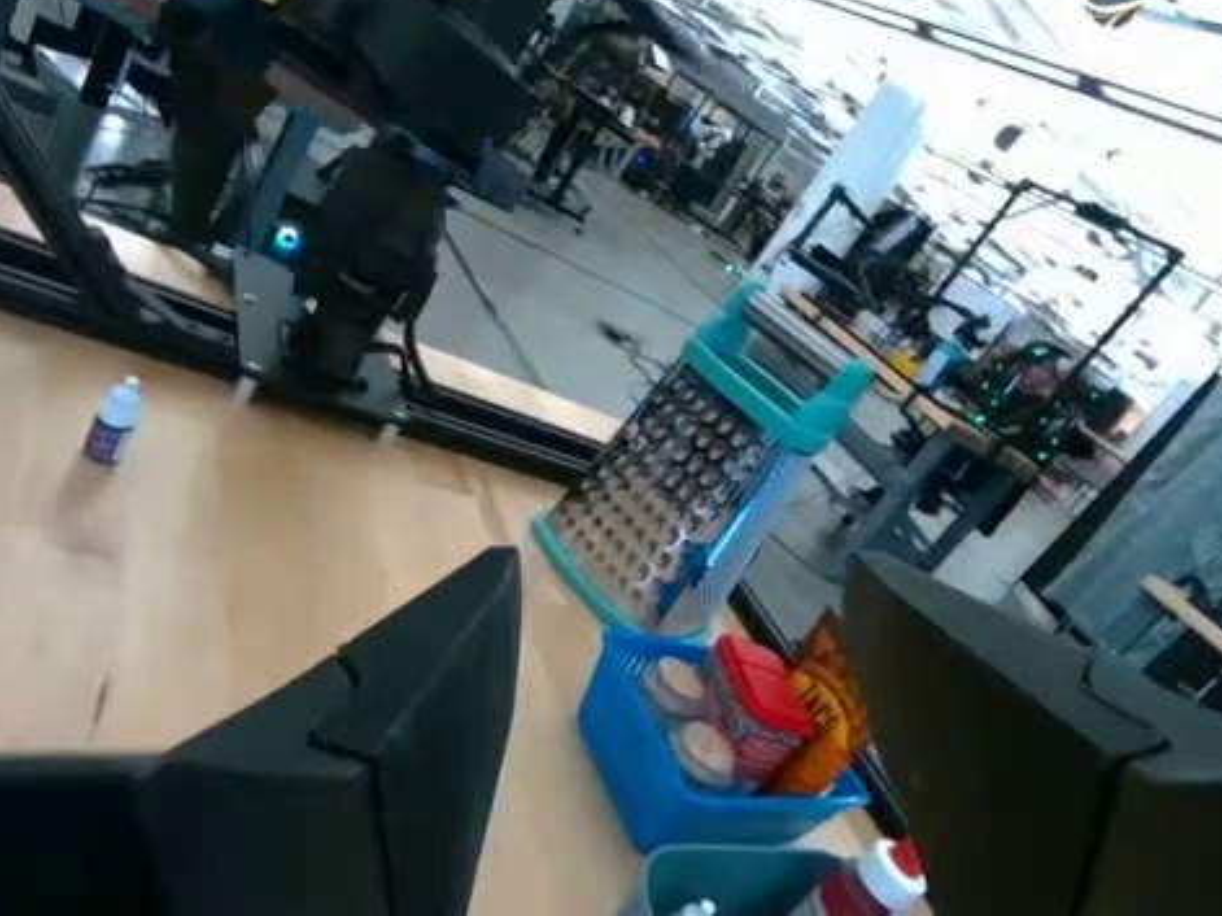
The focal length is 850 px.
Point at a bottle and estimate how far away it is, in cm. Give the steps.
Pixel: (118, 408)
Opposite edges: (96, 462), (134, 377)
Apparent size = sqrt((134 - 96)^2 + (462 - 377)^2) = 93 px
True size ≈ 5.0 cm
Depth = focal length * true size / apparent size = 850 * 5.0 / 93 = 45.7 cm
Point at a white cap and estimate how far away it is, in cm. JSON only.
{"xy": [886, 867], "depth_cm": 36.7}
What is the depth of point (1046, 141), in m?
4.320
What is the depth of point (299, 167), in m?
1.813
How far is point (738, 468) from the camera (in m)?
0.566
